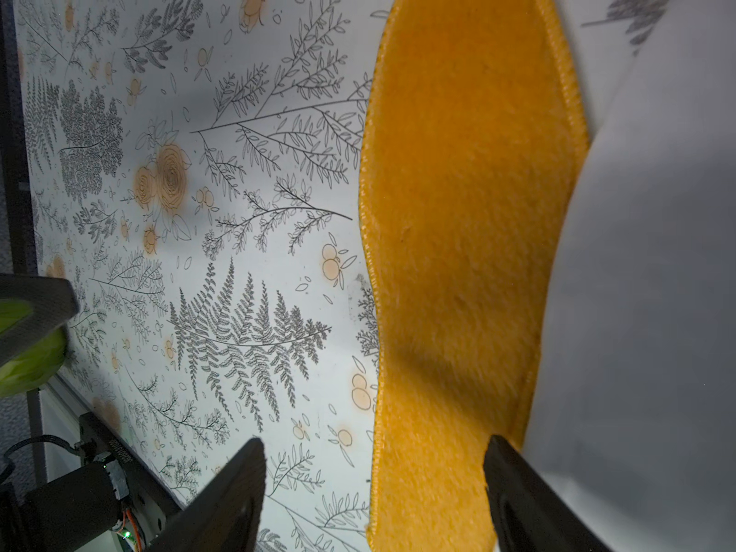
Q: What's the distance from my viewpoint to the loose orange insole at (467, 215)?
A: Roughly 11.0 cm
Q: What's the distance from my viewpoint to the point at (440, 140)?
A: Roughly 11.1 cm
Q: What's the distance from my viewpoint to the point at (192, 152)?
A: Roughly 20.5 cm
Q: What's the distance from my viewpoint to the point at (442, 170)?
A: Roughly 11.2 cm
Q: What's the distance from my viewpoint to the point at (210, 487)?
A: Roughly 7.5 cm
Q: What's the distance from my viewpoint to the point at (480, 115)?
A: Roughly 10.4 cm
